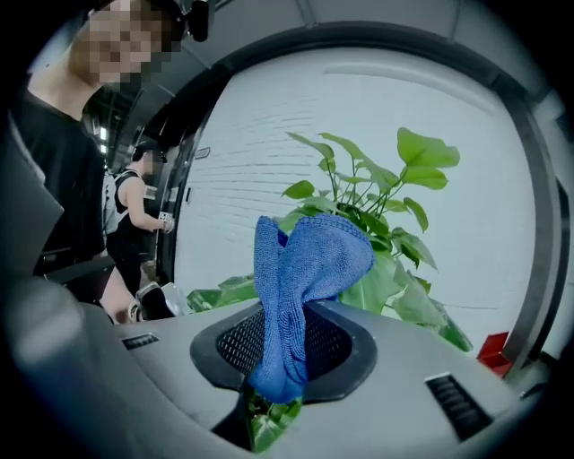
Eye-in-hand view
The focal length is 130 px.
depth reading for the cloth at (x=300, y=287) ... 8.9 cm
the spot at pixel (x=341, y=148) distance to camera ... 76.8 cm
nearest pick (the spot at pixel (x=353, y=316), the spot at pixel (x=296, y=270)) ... the spot at pixel (x=353, y=316)
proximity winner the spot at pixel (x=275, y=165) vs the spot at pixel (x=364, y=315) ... the spot at pixel (x=364, y=315)
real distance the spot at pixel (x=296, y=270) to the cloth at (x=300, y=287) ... 1.2 cm
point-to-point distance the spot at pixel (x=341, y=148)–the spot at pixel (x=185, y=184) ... 174.1 cm
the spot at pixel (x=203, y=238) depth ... 119.2 cm
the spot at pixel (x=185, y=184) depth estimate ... 142.4 cm
